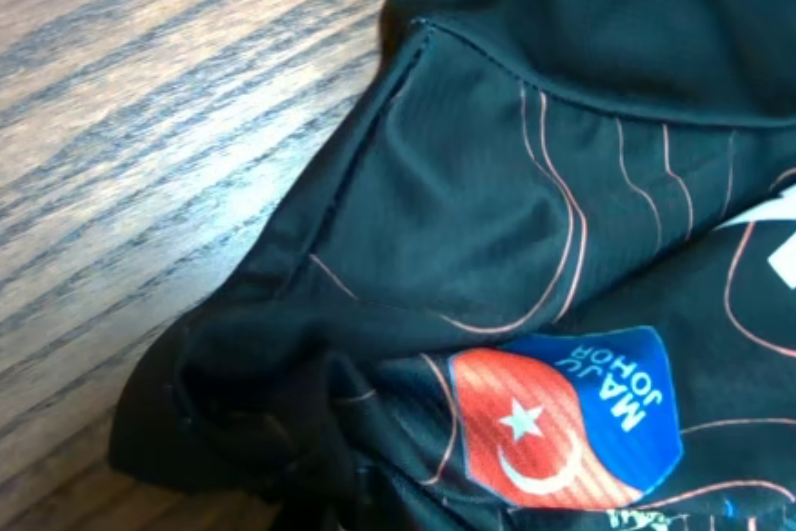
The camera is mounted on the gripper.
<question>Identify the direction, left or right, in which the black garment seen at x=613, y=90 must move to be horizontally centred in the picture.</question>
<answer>left</answer>
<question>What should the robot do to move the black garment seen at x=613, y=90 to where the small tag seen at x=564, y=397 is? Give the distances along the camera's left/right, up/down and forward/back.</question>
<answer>19 mm left; 57 mm down; 25 mm back</answer>
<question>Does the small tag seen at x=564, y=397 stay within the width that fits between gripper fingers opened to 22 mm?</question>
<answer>no</answer>
